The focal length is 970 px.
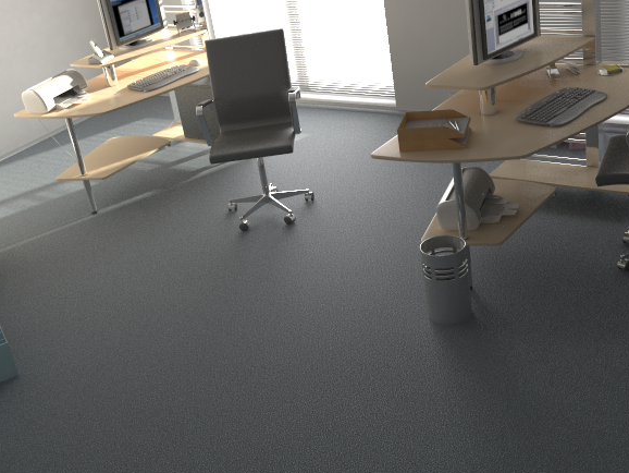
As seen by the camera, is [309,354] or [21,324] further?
[21,324]

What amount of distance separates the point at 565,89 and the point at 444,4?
192 centimetres

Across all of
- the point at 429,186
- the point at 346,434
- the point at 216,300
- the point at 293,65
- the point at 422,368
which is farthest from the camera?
the point at 293,65

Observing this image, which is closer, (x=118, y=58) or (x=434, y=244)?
(x=434, y=244)

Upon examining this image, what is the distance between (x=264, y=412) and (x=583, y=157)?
115 inches

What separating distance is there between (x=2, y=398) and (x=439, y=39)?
153 inches

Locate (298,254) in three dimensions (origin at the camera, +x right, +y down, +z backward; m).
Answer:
(-0.09, 0.10, -5.42)

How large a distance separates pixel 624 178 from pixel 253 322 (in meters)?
1.88

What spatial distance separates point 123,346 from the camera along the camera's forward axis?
481cm

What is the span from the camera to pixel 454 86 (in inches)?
190

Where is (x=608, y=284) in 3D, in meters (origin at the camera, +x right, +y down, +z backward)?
(1.39, 0.23, -4.64)

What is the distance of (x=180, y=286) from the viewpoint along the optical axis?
530 cm

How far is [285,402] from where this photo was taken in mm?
4171

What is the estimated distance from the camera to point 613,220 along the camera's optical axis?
5215 mm

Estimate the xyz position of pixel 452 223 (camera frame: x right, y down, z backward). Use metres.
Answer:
(0.67, -0.06, -4.75)

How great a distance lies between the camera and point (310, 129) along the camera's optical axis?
285 inches

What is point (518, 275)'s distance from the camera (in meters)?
4.85

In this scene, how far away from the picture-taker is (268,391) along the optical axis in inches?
168

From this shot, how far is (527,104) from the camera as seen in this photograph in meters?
4.89

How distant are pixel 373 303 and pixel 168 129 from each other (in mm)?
3117

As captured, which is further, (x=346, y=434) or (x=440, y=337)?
(x=440, y=337)

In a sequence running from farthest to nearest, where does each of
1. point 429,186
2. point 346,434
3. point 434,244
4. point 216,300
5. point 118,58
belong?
point 118,58 → point 429,186 → point 216,300 → point 434,244 → point 346,434

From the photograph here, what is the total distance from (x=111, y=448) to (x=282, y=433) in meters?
0.74
